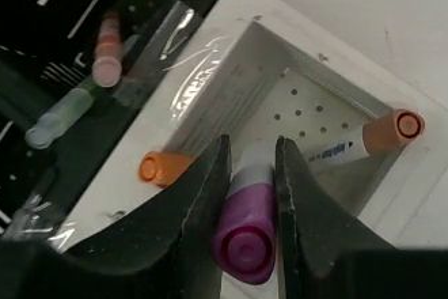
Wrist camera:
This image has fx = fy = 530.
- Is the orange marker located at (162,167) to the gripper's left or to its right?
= left
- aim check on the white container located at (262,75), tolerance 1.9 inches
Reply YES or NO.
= NO
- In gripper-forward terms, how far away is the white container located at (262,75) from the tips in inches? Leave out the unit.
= 3.7
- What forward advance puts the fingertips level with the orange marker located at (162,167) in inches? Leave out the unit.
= 0.8
